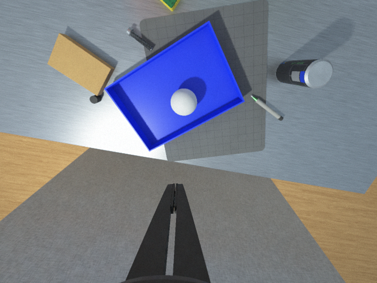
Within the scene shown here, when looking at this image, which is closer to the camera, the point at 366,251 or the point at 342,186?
the point at 342,186

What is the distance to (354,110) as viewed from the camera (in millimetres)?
506

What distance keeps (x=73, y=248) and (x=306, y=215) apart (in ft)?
5.51

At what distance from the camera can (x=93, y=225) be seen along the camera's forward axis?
2.140 feet

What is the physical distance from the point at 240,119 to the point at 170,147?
0.22m

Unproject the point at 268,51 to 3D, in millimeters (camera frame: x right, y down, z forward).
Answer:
(199, -222, 451)

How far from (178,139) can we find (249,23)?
0.34m

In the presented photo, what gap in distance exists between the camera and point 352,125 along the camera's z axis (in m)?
0.52

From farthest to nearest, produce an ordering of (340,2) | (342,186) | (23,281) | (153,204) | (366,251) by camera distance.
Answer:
1. (366,251)
2. (153,204)
3. (342,186)
4. (23,281)
5. (340,2)

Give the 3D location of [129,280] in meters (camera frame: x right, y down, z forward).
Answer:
(-0.020, 0.047, 0.062)

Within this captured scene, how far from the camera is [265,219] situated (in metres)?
0.85

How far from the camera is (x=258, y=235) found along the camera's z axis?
2.470 feet

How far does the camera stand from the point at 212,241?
68.4cm

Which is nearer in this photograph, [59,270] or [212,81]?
[212,81]

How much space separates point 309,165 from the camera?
0.57m

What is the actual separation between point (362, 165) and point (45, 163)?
177.3 cm

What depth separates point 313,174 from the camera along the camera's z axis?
1.923 feet
